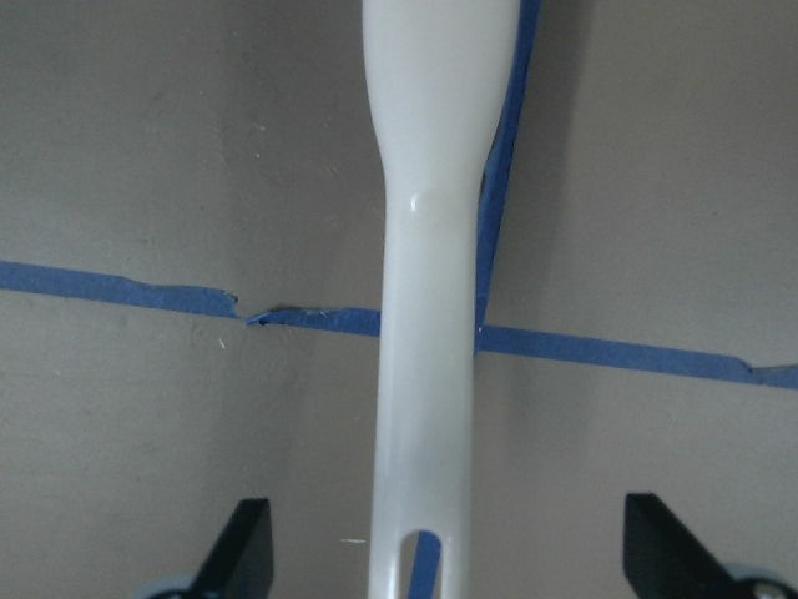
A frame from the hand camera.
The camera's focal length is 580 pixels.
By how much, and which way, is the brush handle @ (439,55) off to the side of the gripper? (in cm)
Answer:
Left by 0.3 centimetres.
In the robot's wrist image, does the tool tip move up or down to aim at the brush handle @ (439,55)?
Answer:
Up.
